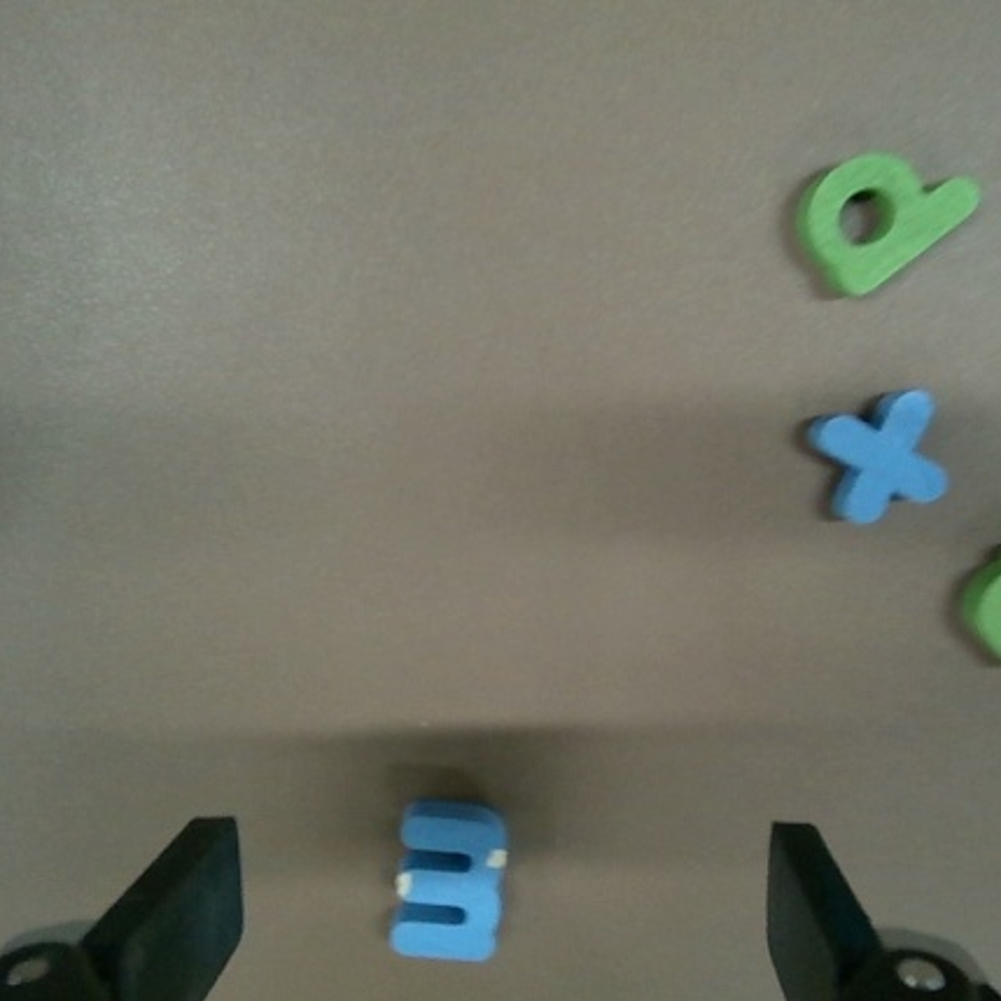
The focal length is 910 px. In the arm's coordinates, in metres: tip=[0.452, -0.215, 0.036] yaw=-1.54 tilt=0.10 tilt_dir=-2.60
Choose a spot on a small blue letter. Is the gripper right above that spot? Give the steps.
Small blue letter: at (453, 880)
Spot straight below the gripper: (506, 770)
Offset right in the image: about -0.013 m
Offset up in the image: about -0.024 m
Image right, in the arm's axes = (cos(yaw), sin(yaw)) = (cos(-1.54), sin(-1.54)) = (0.031, -1.000)
Image up, in the arm's axes = (-sin(yaw), cos(yaw)) = (1.000, 0.031)
Move = offset right * image right + offset up * image up = -0.013 * (0.031, -1.000) + (-0.024) * (1.000, 0.031) = (-0.024, 0.012) m
New position = tip + move = (0.452, -0.215) + (-0.024, 0.012) = (0.428, -0.203) m
Distance to move = sqrt((-0.024)^2 + 0.012^2) = 0.027 m
Lined up (within 0.02 m)? 0.027 >= 0.02, so no
